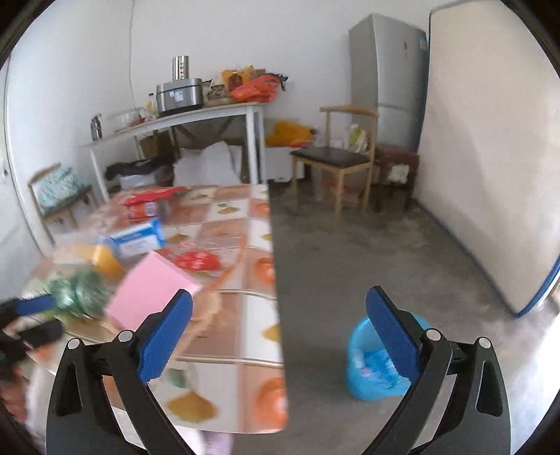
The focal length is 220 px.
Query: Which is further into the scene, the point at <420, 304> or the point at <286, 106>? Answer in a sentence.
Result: Comparing the point at <420, 304> with the point at <286, 106>, the object at greater depth is the point at <286, 106>.
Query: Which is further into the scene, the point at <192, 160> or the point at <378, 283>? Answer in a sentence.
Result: Comparing the point at <192, 160> with the point at <378, 283>, the object at greater depth is the point at <192, 160>.
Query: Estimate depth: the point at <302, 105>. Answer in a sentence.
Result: From the lens, the point at <302, 105> is about 202 cm away.
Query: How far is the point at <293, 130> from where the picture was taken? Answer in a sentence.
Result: The point at <293, 130> has a depth from the camera of 201 cm.
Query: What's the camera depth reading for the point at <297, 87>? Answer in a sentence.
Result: Along the camera's viewing axis, the point at <297, 87> is 191 cm out.
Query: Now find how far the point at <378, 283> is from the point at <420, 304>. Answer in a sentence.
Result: The actual distance between the point at <420, 304> and the point at <378, 283> is close to 23 cm.
